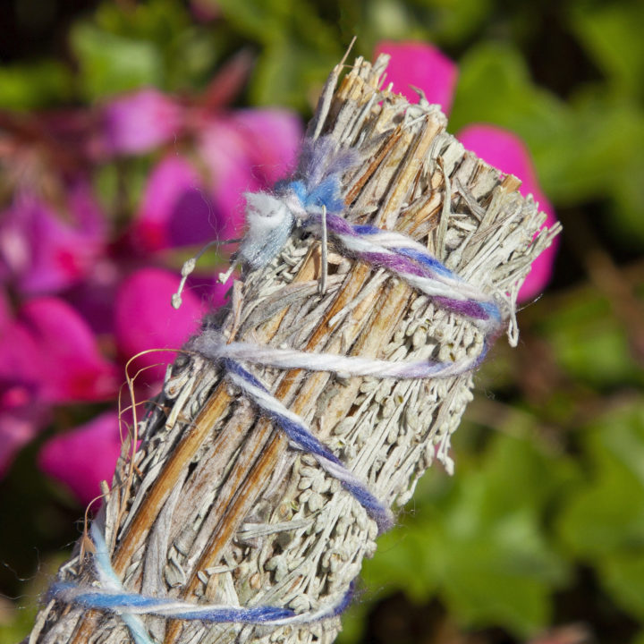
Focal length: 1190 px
width of the blue yarn at (159, 603) ... 0.1 in
the blue yarn at (159, 603) distance from viewpoint ... 5.8 in
the white yarn at (264, 228) distance to camera ... 5.8 in
